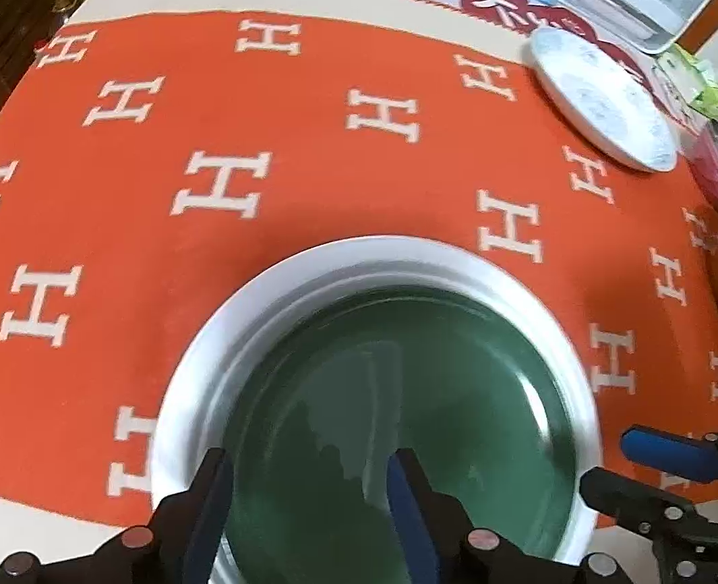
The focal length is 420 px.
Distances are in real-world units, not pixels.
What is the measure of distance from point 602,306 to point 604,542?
0.505ft

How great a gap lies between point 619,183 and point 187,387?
1.185ft

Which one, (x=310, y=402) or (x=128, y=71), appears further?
(x=128, y=71)

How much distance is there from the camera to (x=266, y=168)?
0.23 metres

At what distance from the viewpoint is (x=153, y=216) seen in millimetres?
202

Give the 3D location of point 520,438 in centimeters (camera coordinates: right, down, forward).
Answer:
(8.7, 7.3, 19.6)

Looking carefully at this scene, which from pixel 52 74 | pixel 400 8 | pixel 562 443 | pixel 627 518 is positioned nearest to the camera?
pixel 627 518

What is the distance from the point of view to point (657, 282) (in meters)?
0.28

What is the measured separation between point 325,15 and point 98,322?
0.978ft

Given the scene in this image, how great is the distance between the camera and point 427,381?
0.640ft

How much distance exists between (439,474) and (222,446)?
102 millimetres

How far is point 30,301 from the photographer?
170 mm

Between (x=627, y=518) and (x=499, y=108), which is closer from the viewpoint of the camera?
(x=627, y=518)

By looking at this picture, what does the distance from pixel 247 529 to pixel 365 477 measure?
0.06 metres

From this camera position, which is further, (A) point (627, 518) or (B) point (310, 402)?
(B) point (310, 402)

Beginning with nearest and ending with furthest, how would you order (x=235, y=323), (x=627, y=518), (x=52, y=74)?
(x=627, y=518) < (x=235, y=323) < (x=52, y=74)

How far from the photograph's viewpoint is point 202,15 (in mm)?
273

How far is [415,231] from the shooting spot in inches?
9.08

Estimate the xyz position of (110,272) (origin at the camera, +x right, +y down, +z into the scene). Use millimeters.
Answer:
(-126, -14, 186)

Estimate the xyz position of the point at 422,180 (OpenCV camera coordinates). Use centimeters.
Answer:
(3.9, -6.8, 24.6)

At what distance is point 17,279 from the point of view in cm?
17.2

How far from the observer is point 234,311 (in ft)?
0.57

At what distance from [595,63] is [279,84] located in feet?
1.14
